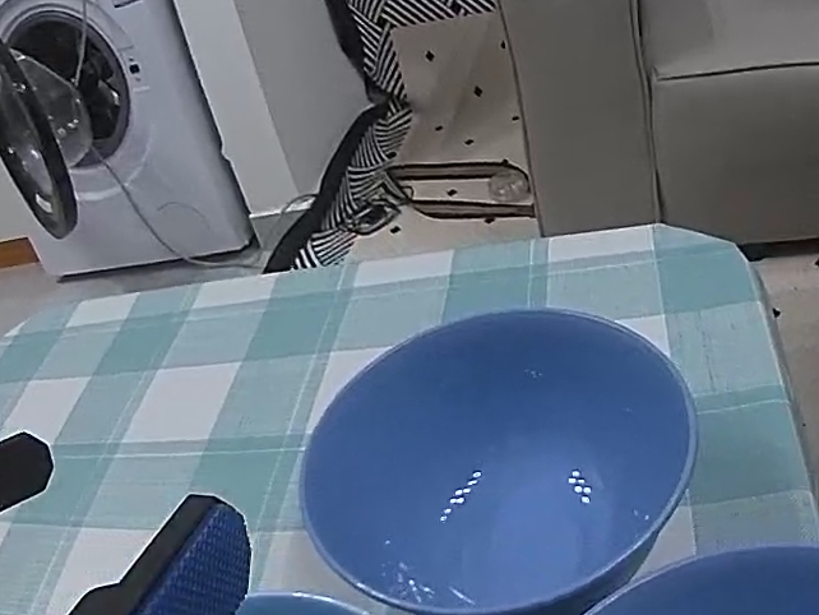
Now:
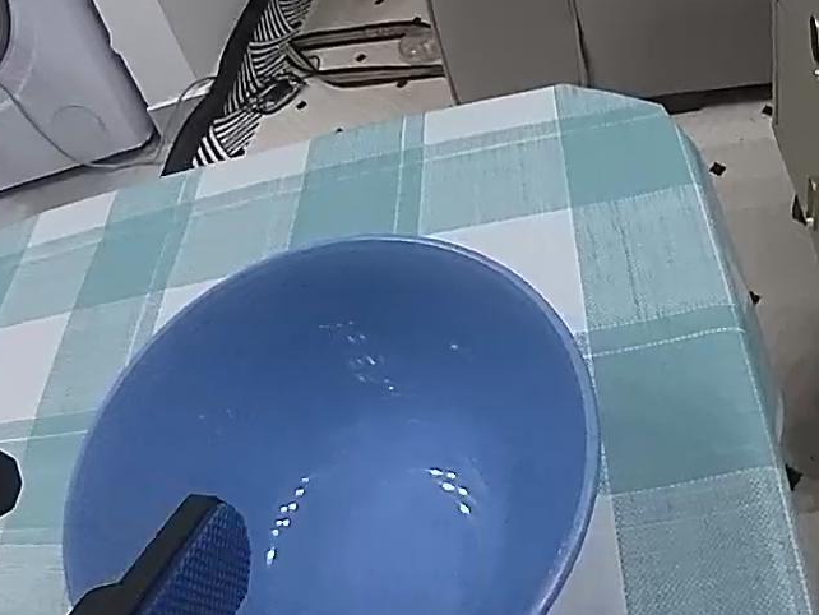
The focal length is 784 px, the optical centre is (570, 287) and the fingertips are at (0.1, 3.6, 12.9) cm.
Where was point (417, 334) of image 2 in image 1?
[567, 378]
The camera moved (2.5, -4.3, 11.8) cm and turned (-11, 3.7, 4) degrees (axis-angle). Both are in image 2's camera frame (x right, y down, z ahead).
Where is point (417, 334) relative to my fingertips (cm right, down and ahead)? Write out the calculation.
Match in image 1: (567, 378)
Lens distortion: small
Without the rotation = (567, 378) rotated by (11, -3.7, -4) degrees = (517, 229)
Shift in y = 229 - 334 = -105 px
Pixels from centre = 229 - 287 = -58 px
Depth = (focal length * move down - pixels from centre * move ahead) / shift = (784 * (-4.3) - (-58) * 11.8) / (-105) = (-3371.2 - (-684.4)) / (-105) = -2686.8 / (-105) = 25.6 cm
Right of the camera = (x - centre x) * depth / focal length = (417 - 570) * 25.6 / 784 = -5.0 cm
Down from the camera = (y - centre y) * depth / focal length = (334 - 287) * 25.6 / 784 = 1.5 cm
Offset = (right, down, depth) - fingertips = (-5.0, 1.5, 25.6) - (0.1, 3.6, 12.9) = (-5.1, -2.1, 12.7) cm
Would closing now pinch that exact spot? no
